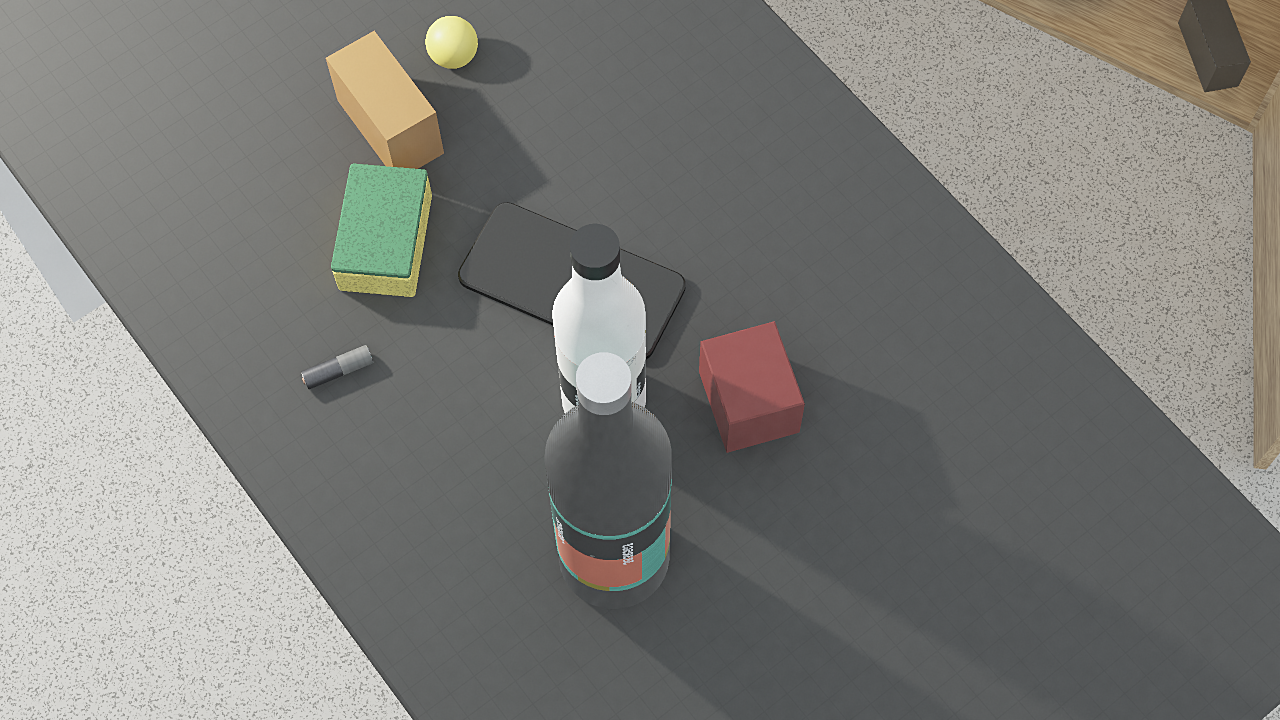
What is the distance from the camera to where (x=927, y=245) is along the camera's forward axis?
1.389m

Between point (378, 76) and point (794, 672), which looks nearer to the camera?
point (794, 672)

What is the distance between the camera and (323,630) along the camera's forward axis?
2030 mm

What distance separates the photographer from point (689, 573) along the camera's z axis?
1286 millimetres

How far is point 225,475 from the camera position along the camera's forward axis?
6.907ft

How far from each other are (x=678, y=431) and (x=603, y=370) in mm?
317

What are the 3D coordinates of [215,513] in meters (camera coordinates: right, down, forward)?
(-0.471, 0.170, 2.087)

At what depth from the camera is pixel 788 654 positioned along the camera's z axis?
1262 mm

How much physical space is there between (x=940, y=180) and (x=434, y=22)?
3.185 ft

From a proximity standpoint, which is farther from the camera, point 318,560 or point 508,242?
point 508,242

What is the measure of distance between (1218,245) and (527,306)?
1.151 meters

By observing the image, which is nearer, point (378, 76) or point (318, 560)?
point (318, 560)

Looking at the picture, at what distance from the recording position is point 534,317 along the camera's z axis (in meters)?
1.365

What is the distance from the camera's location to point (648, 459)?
109.4 cm

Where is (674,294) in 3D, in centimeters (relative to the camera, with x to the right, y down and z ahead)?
(2.5, -4.8, 136.5)

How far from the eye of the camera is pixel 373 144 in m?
1.415

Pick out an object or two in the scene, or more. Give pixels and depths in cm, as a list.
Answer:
- ball (451, 42): 142.3 cm

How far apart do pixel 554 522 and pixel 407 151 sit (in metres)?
0.346
